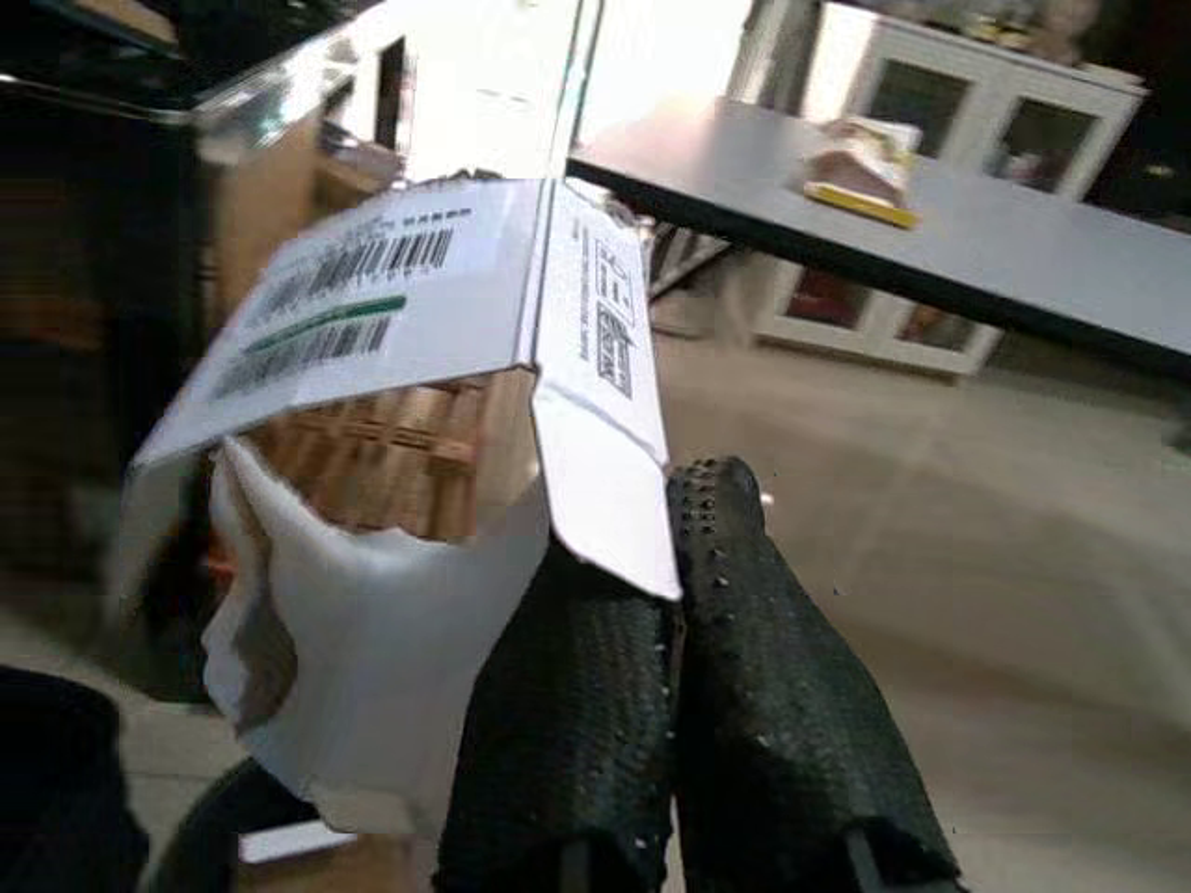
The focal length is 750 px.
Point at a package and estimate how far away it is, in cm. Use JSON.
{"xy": [348, 640], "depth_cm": 13.6}
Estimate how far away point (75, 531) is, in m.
0.883
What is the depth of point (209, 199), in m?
0.562
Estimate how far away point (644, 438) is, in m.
0.087
